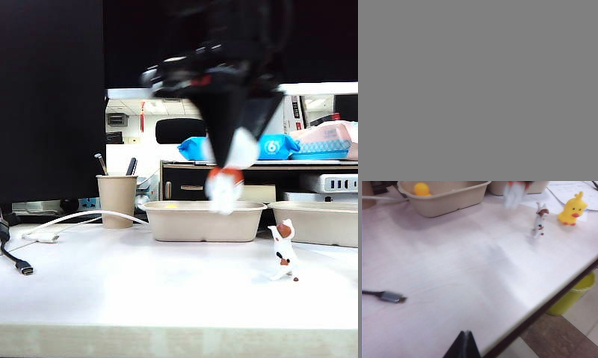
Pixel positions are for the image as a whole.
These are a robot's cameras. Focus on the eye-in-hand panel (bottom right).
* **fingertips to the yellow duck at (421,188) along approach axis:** 297 mm
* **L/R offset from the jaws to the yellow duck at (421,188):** 114 mm to the left
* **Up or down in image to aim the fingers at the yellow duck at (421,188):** Up
